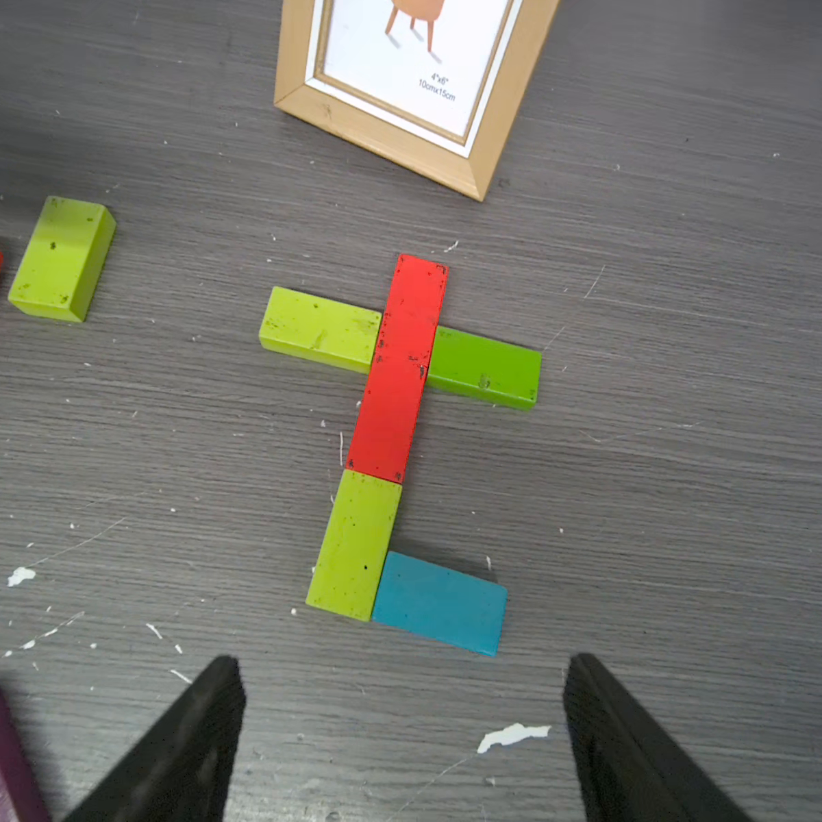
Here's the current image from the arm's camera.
Prompt: The lime green block located at (59, 272): still ahead of the fingertips after they advance 400mm in the direction they face?
A. Yes
B. No
Response: B.

Prompt: Is the lime green block located at (59, 272) rightward of where the gripper currently is?
A. Yes
B. No
Response: B.

Prompt: How far is the teal block located at (447, 606) laterally from where the fingertips are? No need to be exact.
Response: 15mm to the right

Prompt: Tell me the distance between the camera and the teal block located at (447, 606).
A. 621mm
B. 357mm
C. 206mm
Response: C.

Prompt: Which way, up or down in the wrist camera picture, should the jaws move so they point straight at the lime green block located at (59, 272)?
A. down
B. up
Response: B.

